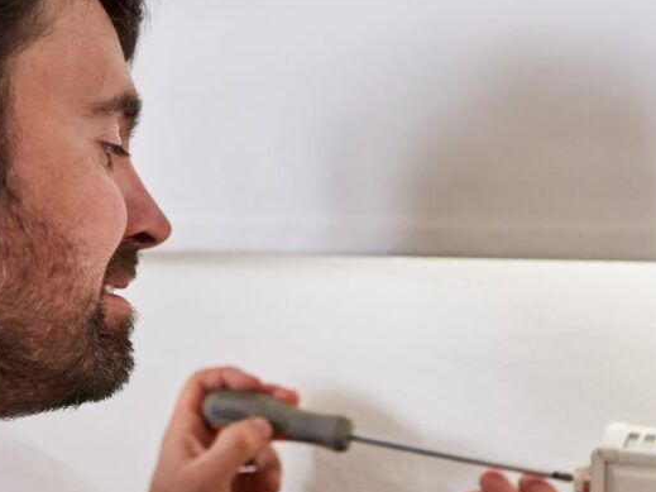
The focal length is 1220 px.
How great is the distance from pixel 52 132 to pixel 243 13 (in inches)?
11.4

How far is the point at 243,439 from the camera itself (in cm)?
89

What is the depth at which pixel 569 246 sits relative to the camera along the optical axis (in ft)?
2.79

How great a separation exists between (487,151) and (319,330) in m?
0.22

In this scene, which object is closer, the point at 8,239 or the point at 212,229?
the point at 8,239

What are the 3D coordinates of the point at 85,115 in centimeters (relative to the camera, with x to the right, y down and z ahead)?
(-14, -8, 72)

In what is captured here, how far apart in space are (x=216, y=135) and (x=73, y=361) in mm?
283

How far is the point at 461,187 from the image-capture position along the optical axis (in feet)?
2.89

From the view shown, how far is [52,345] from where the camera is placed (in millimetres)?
724

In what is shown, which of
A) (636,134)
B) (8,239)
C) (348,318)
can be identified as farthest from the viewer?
(348,318)

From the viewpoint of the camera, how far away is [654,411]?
0.89 m

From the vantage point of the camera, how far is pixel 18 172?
0.67 meters

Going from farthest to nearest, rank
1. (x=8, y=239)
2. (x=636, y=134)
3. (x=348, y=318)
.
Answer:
1. (x=348, y=318)
2. (x=636, y=134)
3. (x=8, y=239)

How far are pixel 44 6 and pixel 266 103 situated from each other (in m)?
0.26

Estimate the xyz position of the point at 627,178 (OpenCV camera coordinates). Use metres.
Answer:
(0.20, -0.04, 0.84)

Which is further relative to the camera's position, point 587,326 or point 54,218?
point 587,326

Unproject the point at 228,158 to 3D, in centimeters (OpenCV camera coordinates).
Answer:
(-8, -7, 97)

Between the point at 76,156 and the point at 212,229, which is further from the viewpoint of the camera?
the point at 212,229

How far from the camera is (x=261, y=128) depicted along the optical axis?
95cm

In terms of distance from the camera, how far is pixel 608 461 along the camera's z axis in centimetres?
78

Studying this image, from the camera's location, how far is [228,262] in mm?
1023

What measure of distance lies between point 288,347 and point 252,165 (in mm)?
159

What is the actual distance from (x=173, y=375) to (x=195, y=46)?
0.94 feet
